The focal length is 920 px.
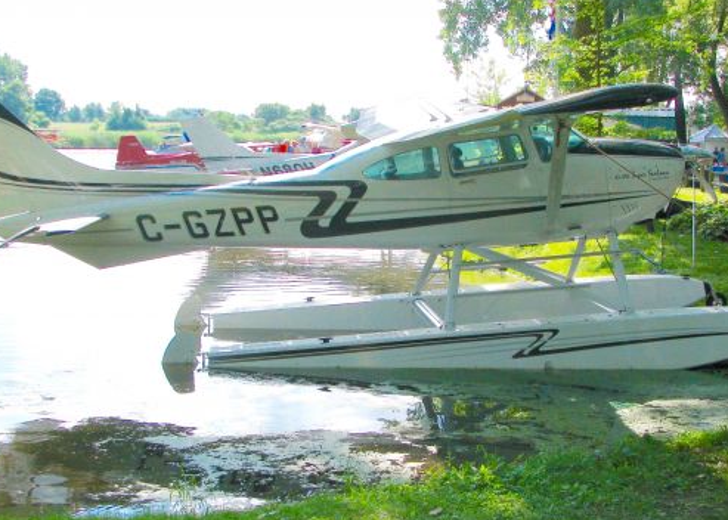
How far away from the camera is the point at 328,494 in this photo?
613cm

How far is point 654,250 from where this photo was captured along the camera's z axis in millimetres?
16005

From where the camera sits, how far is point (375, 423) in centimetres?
803

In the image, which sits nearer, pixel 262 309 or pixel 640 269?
pixel 262 309

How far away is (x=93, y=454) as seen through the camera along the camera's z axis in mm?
7159

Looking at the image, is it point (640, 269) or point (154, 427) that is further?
point (640, 269)

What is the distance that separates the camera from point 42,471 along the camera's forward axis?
676 centimetres

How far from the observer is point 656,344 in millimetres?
9936

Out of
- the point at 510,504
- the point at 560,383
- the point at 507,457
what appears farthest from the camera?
the point at 560,383

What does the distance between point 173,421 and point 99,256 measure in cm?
295

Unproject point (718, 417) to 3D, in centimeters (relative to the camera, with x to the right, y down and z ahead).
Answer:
(310, 138, 806)

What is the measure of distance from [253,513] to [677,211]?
566 inches

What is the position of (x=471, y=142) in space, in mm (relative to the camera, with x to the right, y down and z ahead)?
(1264, -1377, 10741)

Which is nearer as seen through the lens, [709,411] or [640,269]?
[709,411]

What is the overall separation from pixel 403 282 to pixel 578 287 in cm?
434

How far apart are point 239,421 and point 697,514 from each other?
13.4 ft

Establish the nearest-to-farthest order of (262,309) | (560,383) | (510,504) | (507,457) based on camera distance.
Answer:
(510,504) → (507,457) → (560,383) → (262,309)

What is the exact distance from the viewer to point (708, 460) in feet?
20.9

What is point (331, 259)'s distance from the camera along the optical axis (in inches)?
749

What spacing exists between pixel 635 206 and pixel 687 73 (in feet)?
141

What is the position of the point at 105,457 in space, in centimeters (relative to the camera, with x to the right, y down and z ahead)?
(-200, 152, 709)

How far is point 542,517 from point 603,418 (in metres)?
3.09

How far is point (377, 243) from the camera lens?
10.8 metres
